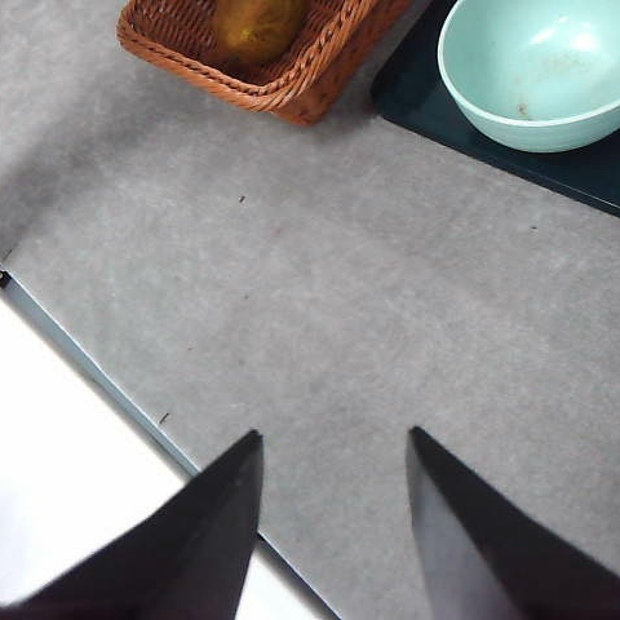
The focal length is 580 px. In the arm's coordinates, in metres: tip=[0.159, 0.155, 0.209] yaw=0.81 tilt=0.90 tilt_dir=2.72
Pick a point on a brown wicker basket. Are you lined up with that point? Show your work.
Brown wicker basket: pixel (168, 32)
Going straight down, the gripper lands at: (482, 533)
Offset right in the picture ≈ -0.192 m
Offset up in the picture ≈ 0.364 m
Picture right, in the arm's axes = (cos(yaw), sin(yaw)) = (cos(0.81), sin(0.81)) = (0.689, 0.724)
Picture up, in the arm's axes = (-sin(yaw), cos(yaw)) = (-0.724, 0.689)
Move = offset right · picture right + offset up · picture up = -0.192 · (0.689, 0.724) + 0.364 · (-0.724, 0.689) = (-0.396, 0.112) m
Target = tip + move = (0.159, 0.155) + (-0.396, 0.112) = (-0.237, 0.267) m
Length of the move = √((-0.396)² + 0.112²) = 0.412 m
Lined up (within 0.02 m)? 0.412 ≥ 0.02, so no
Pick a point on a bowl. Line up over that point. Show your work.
Bowl: pixel (547, 76)
Going straight down, the gripper lands at: (482, 533)
Offset right in the picture ≈ 0.068 m
Offset up in the picture ≈ 0.255 m
Picture right, in the arm's axes = (cos(yaw), sin(yaw)) = (cos(0.81), sin(0.81)) = (0.689, 0.724)
Picture up, in the arm's axes = (-sin(yaw), cos(yaw)) = (-0.724, 0.689)
Move = offset right · picture right + offset up · picture up = 0.068 · (0.689, 0.724) + 0.255 · (-0.724, 0.689) = (-0.138, 0.225) m
Target = tip + move = (0.159, 0.155) + (-0.138, 0.225) = (0.021, 0.380) m
Length of the move = √((-0.138)² + 0.225²) = 0.264 m
Lined up before moving (within 0.02 m)? 0.264 ≥ 0.02, so no
